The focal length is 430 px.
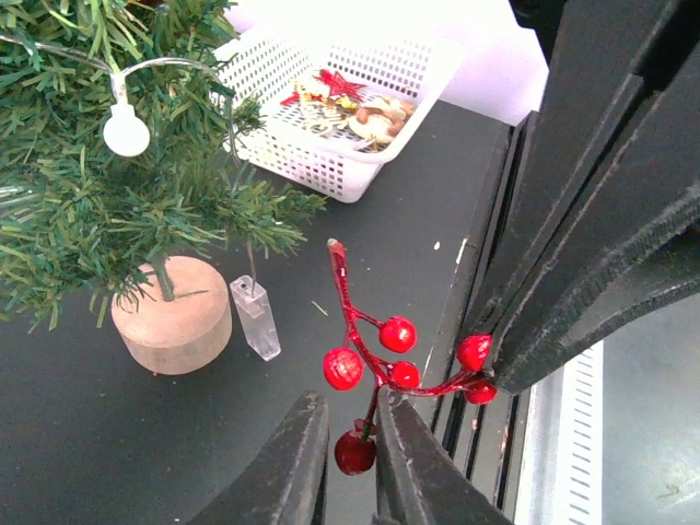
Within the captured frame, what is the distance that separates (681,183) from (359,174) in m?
0.428

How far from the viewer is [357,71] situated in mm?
716

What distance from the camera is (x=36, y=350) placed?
14.51 inches

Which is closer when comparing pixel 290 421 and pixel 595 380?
pixel 290 421

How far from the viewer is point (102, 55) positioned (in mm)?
148

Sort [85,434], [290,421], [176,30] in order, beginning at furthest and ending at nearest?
[85,434], [176,30], [290,421]

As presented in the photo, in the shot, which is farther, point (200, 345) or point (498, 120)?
point (498, 120)

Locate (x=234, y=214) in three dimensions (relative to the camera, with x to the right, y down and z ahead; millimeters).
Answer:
(-57, -25, 211)

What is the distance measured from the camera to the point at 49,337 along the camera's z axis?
0.378 m

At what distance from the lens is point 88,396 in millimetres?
352

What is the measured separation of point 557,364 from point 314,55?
73.4 centimetres

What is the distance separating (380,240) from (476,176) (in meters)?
0.207

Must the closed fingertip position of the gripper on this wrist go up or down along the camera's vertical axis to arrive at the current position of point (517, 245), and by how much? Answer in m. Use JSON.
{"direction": "up", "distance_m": 0.037}

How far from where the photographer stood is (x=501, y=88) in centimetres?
75.9

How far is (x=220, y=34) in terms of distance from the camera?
0.174 meters

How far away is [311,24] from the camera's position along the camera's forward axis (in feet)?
2.250

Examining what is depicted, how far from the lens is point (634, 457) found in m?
0.389

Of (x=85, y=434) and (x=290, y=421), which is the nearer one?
(x=290, y=421)

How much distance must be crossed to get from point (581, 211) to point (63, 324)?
438mm

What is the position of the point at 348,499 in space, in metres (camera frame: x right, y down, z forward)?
(-0.003, 0.182, 0.333)

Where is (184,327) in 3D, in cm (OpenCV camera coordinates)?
(-13.6, 5.0, 34.9)

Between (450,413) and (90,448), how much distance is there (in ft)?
0.987

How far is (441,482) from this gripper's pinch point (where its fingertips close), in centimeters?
4.1

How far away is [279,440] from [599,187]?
70mm

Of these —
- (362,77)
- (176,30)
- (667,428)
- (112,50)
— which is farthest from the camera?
(362,77)

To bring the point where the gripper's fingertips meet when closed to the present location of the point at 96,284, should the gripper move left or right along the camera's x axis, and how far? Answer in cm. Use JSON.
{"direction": "left", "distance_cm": 10.2}

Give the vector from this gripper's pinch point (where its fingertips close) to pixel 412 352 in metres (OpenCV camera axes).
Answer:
(0.060, 0.052, 0.327)
